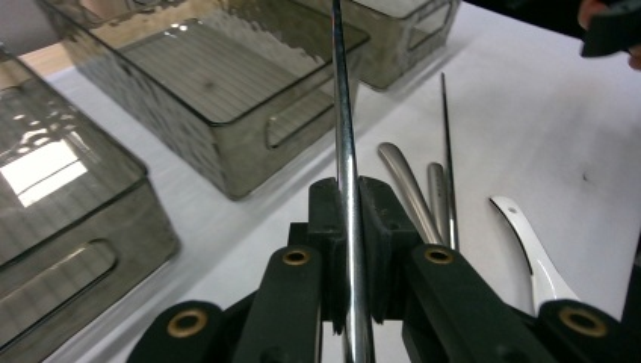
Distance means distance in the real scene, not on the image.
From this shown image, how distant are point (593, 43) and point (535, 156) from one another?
0.15 meters

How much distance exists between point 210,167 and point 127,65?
90 mm

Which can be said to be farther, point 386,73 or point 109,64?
point 386,73

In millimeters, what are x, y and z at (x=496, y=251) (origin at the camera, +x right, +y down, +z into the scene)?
(124, 49, 230)

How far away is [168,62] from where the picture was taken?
34.7 centimetres

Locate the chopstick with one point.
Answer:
(342,136)

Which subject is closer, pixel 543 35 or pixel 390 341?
pixel 390 341

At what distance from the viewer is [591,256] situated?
0.23 meters

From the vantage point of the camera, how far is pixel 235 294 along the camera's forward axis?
0.20 meters

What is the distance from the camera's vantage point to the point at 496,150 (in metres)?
0.29

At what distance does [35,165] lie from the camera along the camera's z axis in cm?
25.0

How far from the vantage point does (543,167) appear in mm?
285

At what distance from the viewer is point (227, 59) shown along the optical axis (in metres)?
0.36

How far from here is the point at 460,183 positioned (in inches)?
10.53

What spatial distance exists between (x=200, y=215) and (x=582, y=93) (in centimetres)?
41.5

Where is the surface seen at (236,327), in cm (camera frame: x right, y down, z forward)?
(-1.6, 2.9, 6.4)

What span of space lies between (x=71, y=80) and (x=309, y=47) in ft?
0.78

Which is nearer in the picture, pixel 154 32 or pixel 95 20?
pixel 95 20
